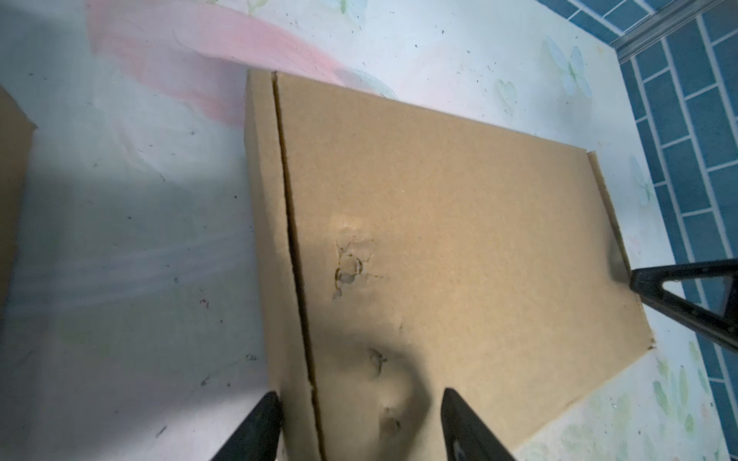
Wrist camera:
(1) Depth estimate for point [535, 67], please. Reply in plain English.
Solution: Point [535, 67] lies at roughly 32.9 centimeters from the camera.
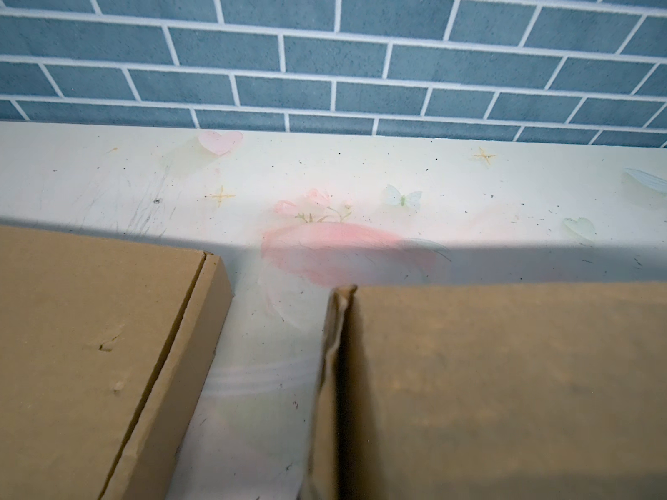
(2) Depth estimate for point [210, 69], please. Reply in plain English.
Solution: Point [210, 69] lies at roughly 36.1 centimeters from the camera.
